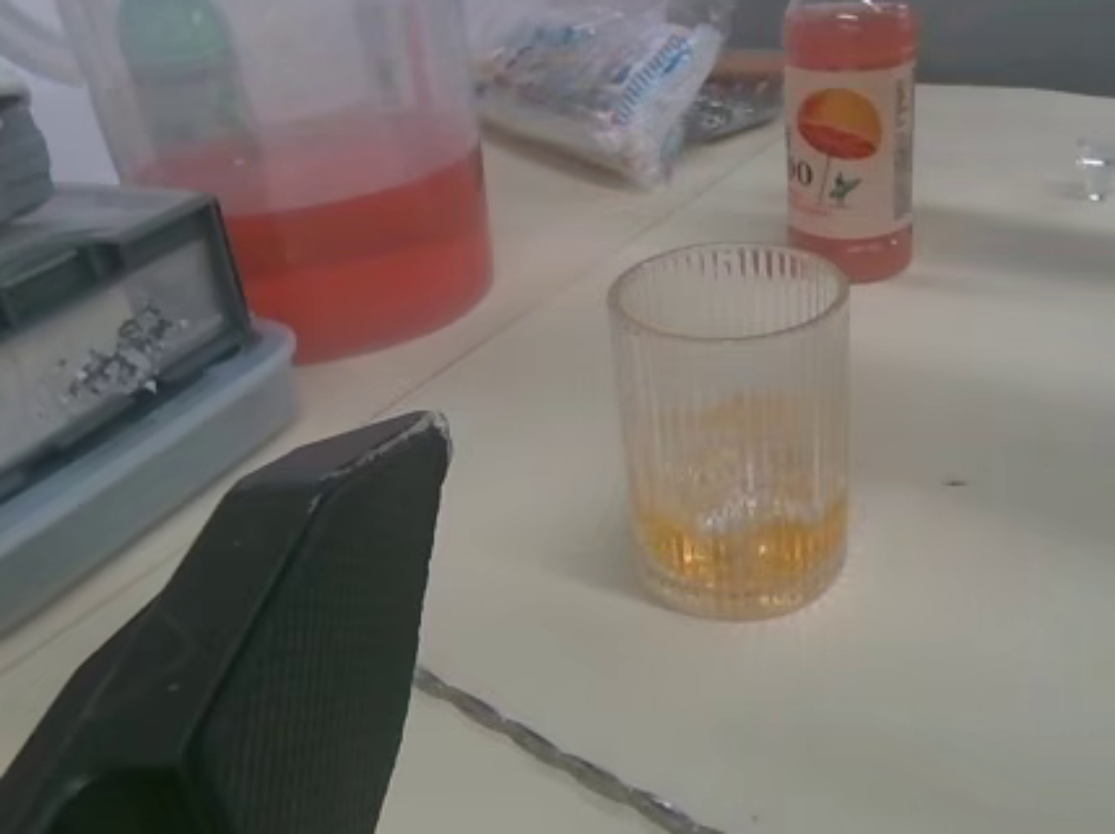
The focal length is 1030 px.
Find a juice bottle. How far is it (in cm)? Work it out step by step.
Location: (848, 32)
Edges: (788, 63), (913, 63)
Size in pixels = 913 − 788 = 125 px
Real size ≈ 5.7 cm
Distance from the camera = focal length × real size ÷ size in pixels = 1030 × 5.7 ÷ 125 = 47.0 cm
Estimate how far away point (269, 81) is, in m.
0.41
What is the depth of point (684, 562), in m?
0.30
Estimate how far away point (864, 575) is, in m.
0.32
